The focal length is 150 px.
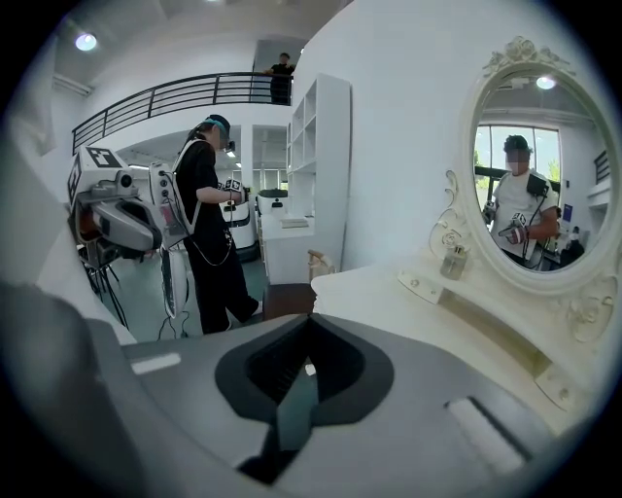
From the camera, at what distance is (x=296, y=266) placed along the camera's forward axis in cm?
109.9

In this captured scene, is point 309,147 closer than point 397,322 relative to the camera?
No

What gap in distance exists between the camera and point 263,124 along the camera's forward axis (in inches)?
101.18

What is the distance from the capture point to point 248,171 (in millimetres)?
2837

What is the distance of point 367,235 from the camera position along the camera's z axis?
881mm

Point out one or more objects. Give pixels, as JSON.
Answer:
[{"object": "bottle", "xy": [454, 261]}]

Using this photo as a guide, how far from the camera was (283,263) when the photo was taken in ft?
3.501

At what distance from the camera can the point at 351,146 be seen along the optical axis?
908 mm

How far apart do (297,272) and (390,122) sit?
43.41 inches

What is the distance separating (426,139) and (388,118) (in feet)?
0.870

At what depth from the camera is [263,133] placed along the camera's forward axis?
2795 mm

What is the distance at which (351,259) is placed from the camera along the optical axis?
3.651 ft

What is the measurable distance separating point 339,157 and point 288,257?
0.825 meters

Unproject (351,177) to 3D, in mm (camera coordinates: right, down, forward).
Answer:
(288, -502, 983)

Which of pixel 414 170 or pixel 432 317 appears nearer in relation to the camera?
pixel 432 317

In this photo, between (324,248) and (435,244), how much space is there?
769mm

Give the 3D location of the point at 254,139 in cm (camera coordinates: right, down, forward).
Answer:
(-132.5, -248.3, 282.5)

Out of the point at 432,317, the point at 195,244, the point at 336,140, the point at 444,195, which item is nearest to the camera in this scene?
the point at 432,317
